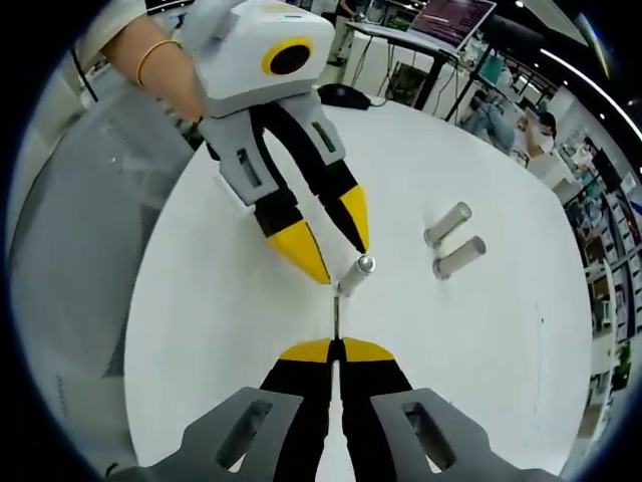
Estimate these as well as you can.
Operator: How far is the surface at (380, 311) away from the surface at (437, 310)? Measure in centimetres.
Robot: 6.6 centimetres
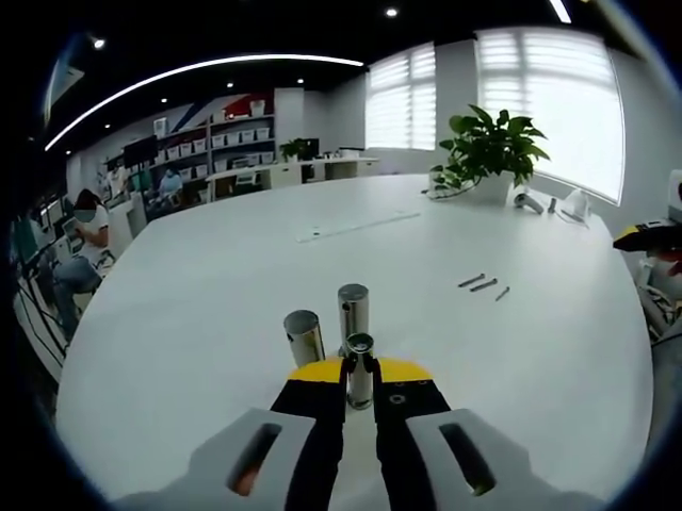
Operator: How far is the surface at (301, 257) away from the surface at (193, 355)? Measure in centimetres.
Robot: 20.3 centimetres
